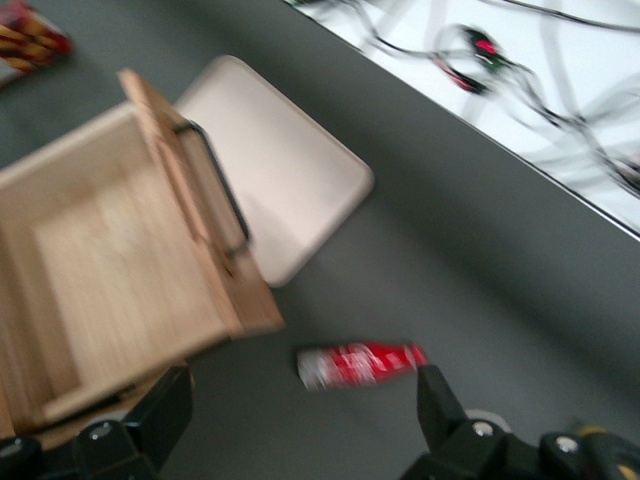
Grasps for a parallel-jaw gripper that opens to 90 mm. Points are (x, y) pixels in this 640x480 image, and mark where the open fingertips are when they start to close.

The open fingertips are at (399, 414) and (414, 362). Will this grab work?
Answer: No

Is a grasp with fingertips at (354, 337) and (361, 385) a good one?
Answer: Yes

